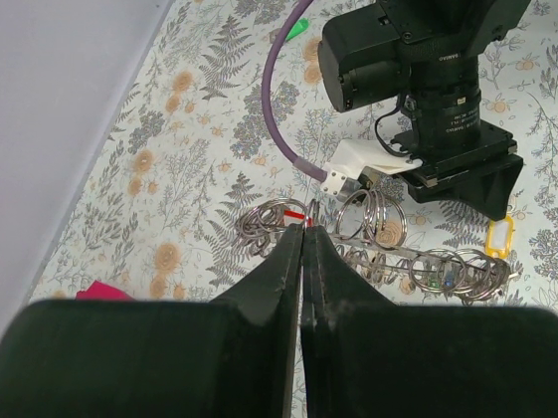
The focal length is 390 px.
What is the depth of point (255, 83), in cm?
57.8
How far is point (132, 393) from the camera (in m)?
0.03
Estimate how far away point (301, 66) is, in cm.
55.4
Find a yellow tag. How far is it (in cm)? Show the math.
Location: (501, 231)
Opposite edges: (488, 234), (511, 238)
Size in the image = √((511 - 488)² + (238 - 234)²) = 23 px
True size ≈ 2.2 cm
Depth = focal length × true size / size in the image = 390 × 2.2 / 23 = 37.3 cm
